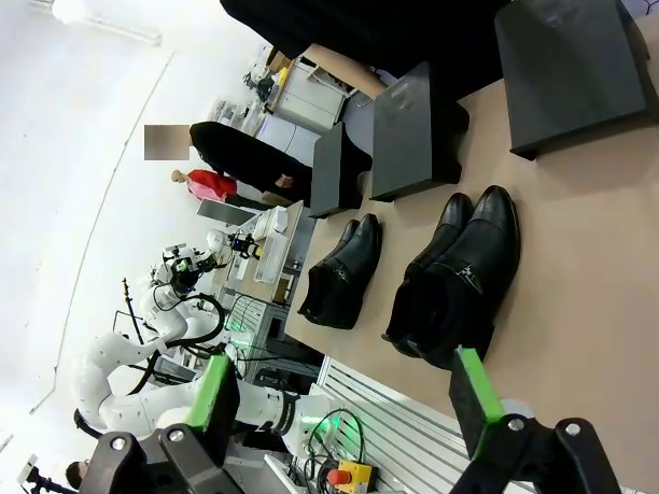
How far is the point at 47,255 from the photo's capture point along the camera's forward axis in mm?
3959

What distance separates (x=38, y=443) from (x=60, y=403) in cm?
103.6

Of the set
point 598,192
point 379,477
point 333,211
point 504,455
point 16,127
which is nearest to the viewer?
point 504,455

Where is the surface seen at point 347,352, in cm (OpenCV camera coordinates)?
(3.9, 22.8, 82.3)

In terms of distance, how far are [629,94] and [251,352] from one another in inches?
79.59

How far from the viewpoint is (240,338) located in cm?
211.6

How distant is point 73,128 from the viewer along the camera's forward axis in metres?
4.214

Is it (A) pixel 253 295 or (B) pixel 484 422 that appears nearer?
(B) pixel 484 422

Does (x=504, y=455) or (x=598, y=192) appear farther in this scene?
(x=598, y=192)

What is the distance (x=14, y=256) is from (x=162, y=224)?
6.816 feet

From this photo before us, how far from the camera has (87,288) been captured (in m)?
4.312

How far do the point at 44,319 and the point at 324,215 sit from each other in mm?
4505

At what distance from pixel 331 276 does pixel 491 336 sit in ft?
1.362

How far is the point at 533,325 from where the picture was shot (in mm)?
429

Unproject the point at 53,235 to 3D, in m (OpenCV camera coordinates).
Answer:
(-3.454, -0.169, 4.022)

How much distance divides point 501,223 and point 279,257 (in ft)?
5.773

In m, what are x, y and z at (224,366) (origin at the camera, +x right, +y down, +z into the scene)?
(-0.036, 0.041, 0.126)

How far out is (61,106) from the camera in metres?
4.106

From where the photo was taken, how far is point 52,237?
13.164 feet

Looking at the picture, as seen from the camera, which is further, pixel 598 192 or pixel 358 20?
pixel 358 20

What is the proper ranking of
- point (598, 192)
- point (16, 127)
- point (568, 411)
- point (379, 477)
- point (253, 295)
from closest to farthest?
point (568, 411) → point (598, 192) → point (379, 477) → point (253, 295) → point (16, 127)

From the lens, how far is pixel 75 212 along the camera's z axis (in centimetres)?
421.7

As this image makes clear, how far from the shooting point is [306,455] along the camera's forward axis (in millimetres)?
988
